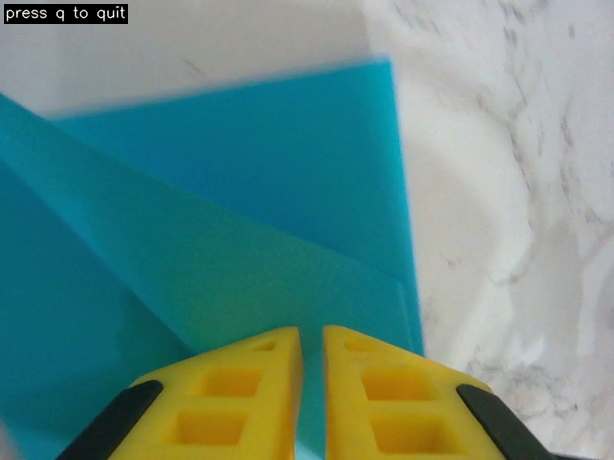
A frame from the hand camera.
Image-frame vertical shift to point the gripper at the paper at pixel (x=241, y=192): up
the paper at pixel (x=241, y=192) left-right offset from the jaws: left by 14 millimetres
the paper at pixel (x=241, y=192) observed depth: 78 millimetres
